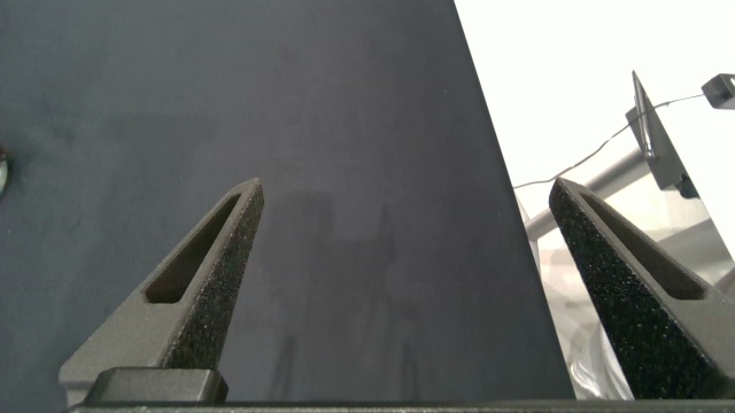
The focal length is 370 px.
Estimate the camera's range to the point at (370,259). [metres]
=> 0.375 metres
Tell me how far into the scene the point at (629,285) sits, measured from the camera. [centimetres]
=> 8.5 centimetres
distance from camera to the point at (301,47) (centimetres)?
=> 47.7 centimetres
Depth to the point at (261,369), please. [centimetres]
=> 31.6 centimetres
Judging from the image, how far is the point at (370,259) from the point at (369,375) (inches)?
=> 4.2 inches
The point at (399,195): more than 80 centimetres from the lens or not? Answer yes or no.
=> No
